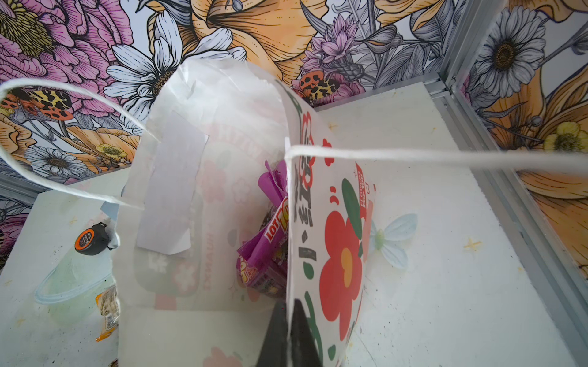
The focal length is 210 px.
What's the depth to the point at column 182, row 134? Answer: 19.3 centimeters
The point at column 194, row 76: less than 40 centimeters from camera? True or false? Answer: true
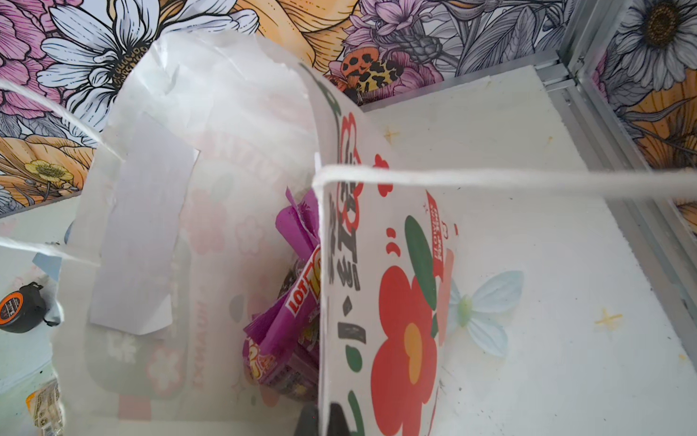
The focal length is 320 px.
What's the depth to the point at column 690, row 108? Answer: 36.5 centimeters
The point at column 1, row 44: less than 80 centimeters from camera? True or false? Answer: true
